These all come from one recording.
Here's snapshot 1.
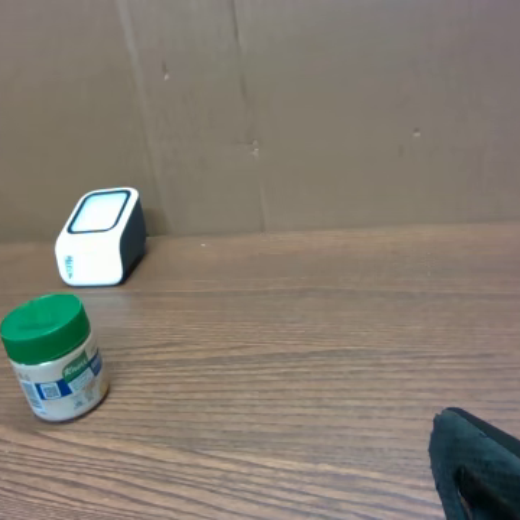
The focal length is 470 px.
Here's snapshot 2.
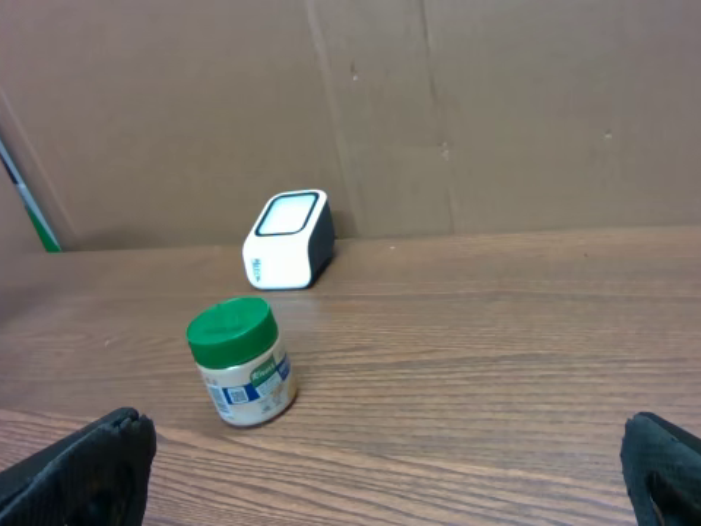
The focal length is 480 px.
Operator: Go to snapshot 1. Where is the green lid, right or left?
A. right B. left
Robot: B
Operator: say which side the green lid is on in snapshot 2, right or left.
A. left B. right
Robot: A
